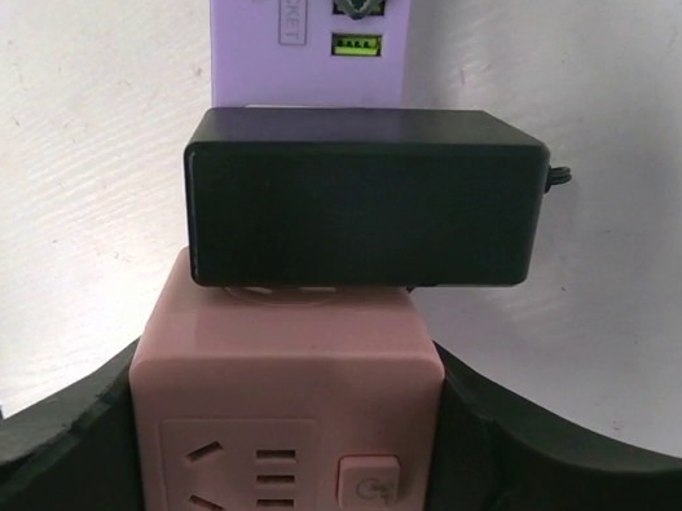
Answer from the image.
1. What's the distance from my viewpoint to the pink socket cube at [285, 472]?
About 4.0 inches.
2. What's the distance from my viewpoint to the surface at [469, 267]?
About 4.3 inches.
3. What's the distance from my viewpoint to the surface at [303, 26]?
About 5.6 inches.
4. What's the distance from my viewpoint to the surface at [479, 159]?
About 4.0 inches.
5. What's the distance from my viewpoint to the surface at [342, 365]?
About 3.9 inches.
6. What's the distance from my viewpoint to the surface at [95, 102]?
About 9.5 inches.
